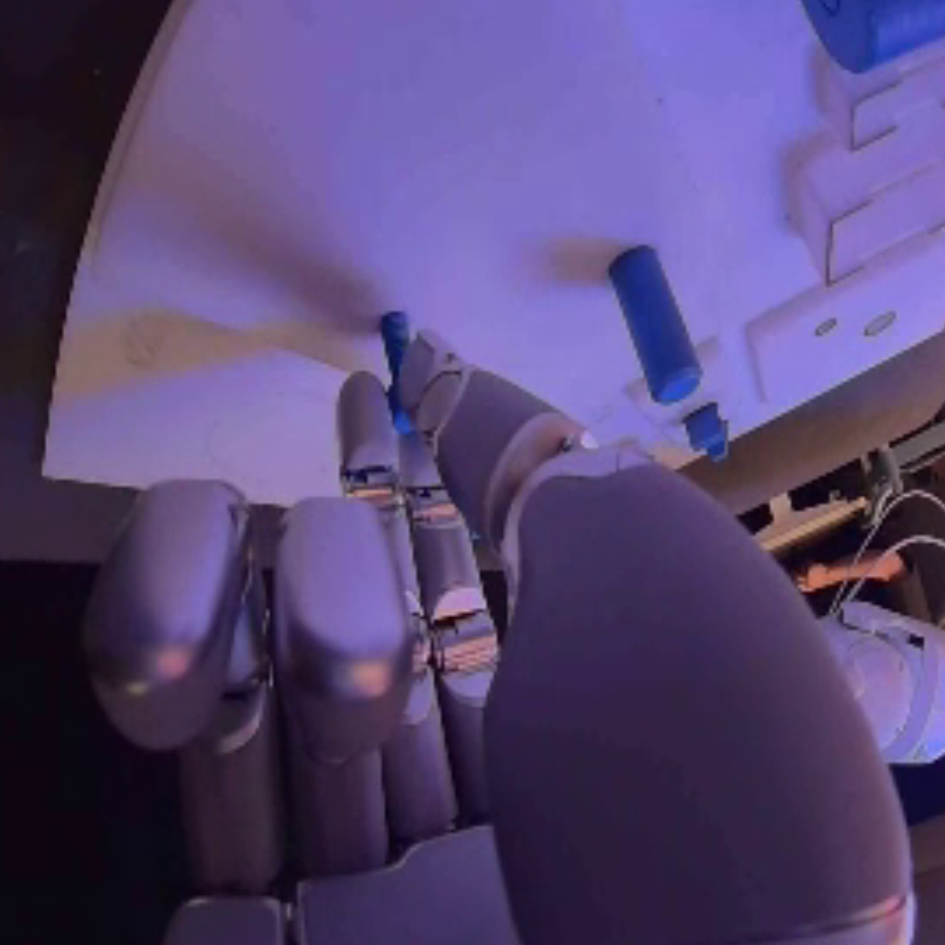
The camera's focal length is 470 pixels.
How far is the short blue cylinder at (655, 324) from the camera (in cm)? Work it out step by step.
True span: about 4.1 cm
Edges: (630, 254), (682, 399)
Apparent span = sqrt((682 - 630)^2 + (399 - 254)^2) = 154 px
Depth = focal length * true span / apparent span = 470 * 4.1 / 154 = 12.5 cm
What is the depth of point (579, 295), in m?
0.16
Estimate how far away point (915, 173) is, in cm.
11.0
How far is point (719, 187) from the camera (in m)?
0.13
